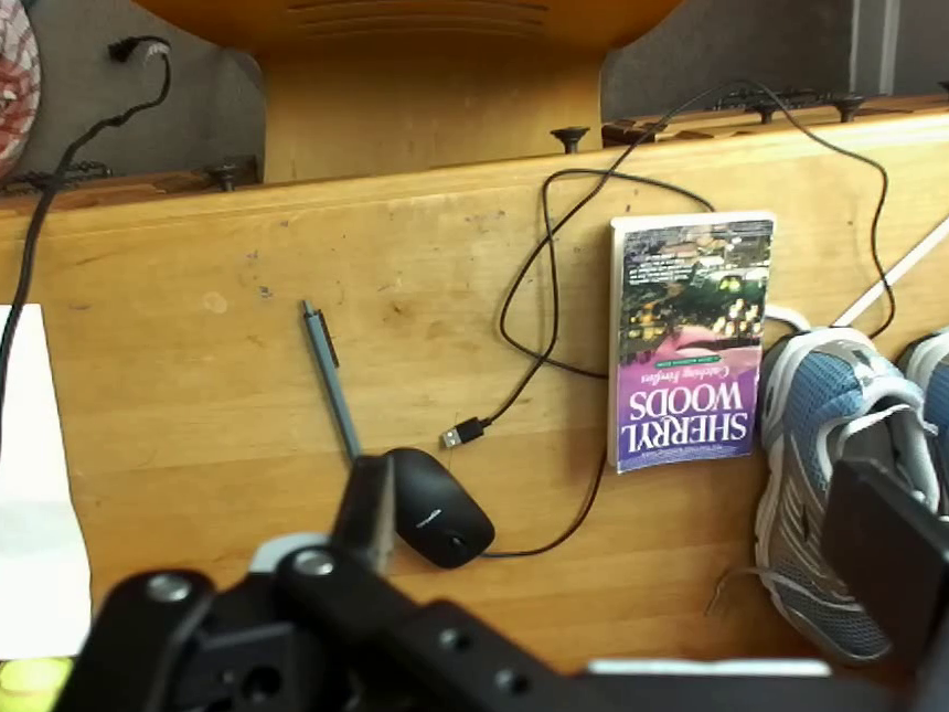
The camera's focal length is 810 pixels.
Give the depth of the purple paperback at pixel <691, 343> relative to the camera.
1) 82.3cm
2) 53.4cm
2) 53.4cm

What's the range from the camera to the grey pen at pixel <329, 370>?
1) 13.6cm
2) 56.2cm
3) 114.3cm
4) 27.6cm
2) 56.2cm

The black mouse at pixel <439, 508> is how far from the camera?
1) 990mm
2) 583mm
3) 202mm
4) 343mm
2) 583mm

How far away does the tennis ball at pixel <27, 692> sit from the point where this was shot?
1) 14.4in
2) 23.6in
2) 23.6in

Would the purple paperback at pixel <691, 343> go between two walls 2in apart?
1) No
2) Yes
1) No

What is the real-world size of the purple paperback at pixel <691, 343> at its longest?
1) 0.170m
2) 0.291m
1) 0.170m

